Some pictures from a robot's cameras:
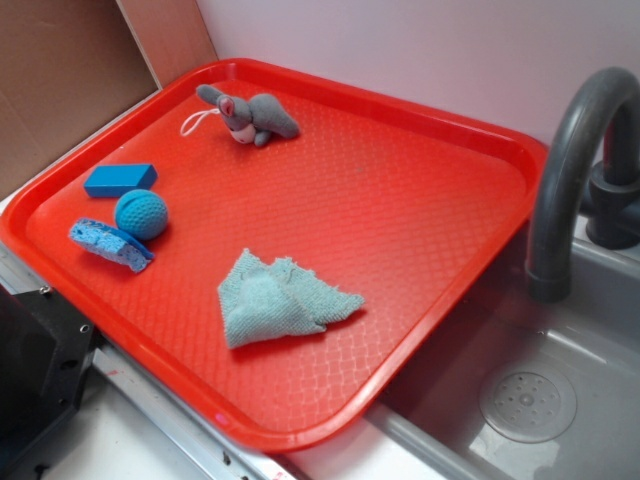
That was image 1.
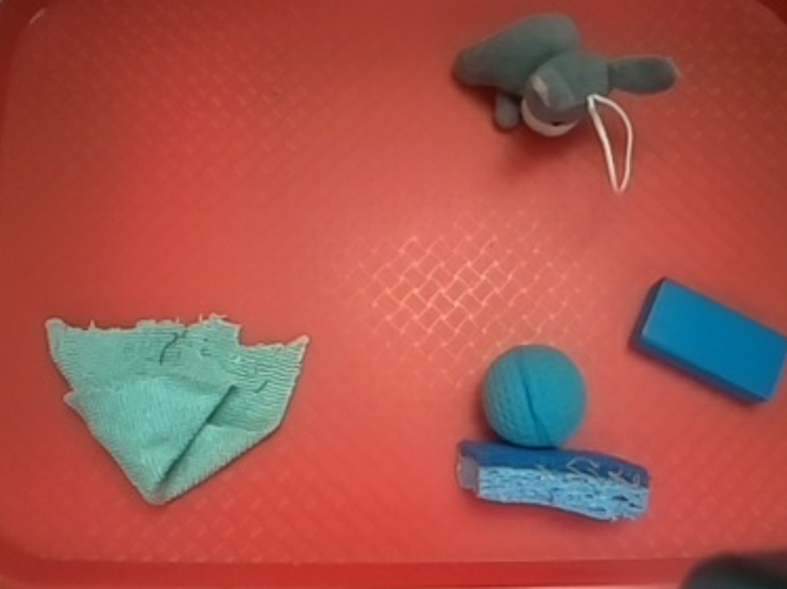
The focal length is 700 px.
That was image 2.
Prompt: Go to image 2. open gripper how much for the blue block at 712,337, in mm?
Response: 33 millimeters

